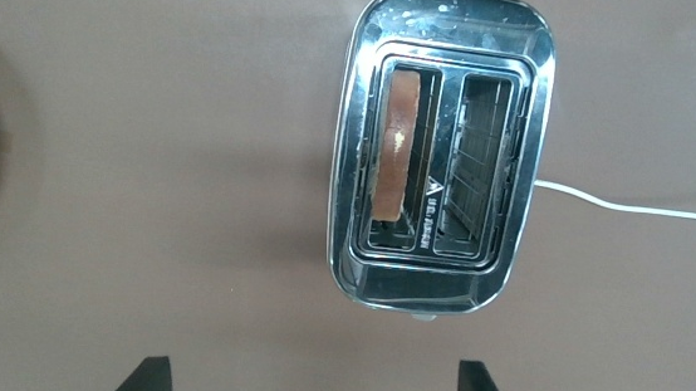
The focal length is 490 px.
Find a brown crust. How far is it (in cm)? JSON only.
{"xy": [403, 94], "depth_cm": 31.3}
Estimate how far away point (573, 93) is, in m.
0.539
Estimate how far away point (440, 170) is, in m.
0.368
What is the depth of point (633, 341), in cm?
61.5
